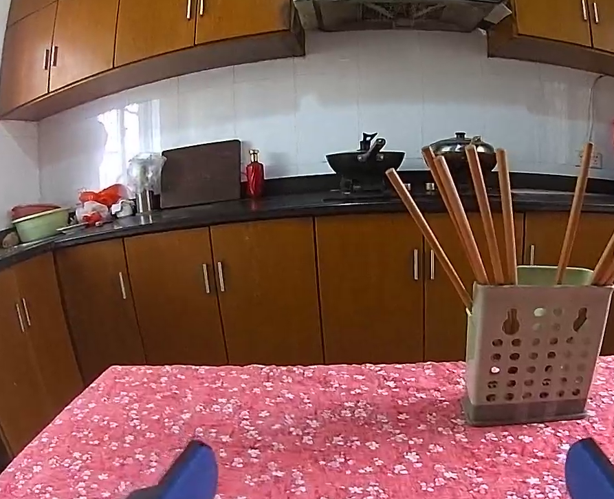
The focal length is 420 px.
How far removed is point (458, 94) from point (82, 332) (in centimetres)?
201.7

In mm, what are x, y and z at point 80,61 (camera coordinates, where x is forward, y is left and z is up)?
(1663, 1109, 926)

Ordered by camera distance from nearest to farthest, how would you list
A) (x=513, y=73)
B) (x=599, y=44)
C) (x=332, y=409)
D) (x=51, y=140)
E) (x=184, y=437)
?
(x=184, y=437)
(x=332, y=409)
(x=599, y=44)
(x=513, y=73)
(x=51, y=140)

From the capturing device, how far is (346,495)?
282 millimetres

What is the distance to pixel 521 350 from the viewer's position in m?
0.328

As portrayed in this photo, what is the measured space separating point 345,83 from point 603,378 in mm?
1798

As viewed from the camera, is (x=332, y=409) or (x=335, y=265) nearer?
(x=332, y=409)

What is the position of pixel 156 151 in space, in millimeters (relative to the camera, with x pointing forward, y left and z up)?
(2071, 792, 527)

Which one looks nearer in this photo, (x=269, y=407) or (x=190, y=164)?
(x=269, y=407)

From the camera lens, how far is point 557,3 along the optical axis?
4.549 feet

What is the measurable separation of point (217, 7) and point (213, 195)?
2.885 feet

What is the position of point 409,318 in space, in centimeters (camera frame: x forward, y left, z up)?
(148.6, -37.0, -24.7)

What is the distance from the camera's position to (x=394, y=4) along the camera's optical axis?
1.536 metres

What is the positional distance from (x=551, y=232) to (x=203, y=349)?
1.401 meters

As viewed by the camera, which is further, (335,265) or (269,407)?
(335,265)

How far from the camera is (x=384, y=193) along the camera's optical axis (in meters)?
1.579

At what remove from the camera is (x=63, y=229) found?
189.1 cm

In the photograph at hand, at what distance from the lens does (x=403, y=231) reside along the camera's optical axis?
143.5cm

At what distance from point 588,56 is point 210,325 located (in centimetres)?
203.7

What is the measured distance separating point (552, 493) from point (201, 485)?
0.921 ft

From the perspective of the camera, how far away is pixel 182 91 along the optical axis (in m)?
2.012

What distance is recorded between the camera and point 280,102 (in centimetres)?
196.4

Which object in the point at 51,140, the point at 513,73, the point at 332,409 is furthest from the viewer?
the point at 51,140
